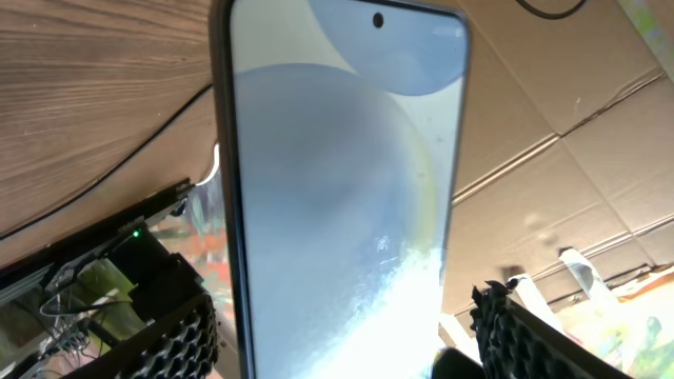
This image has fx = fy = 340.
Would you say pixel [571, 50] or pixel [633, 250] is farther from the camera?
pixel [633, 250]
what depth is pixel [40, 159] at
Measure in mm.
235 millimetres
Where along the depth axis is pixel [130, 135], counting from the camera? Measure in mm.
302 millimetres
